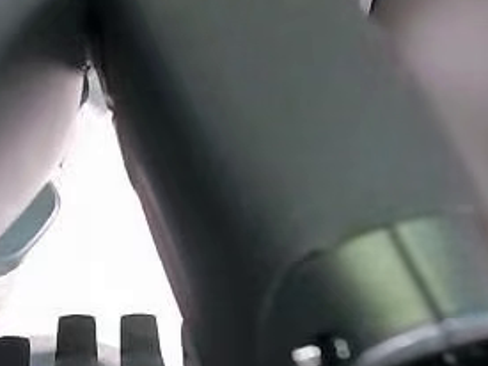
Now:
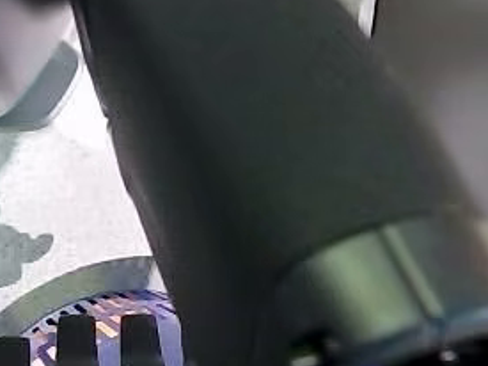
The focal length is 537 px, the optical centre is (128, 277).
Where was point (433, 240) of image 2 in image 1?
on the gripper
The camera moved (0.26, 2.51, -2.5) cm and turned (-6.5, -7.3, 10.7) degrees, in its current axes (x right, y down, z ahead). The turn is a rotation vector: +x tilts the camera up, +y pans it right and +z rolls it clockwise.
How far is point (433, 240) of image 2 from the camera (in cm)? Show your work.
Match in image 1: it moves with the camera, so can't triangulate
Depth by eye ≈ 5.6 cm
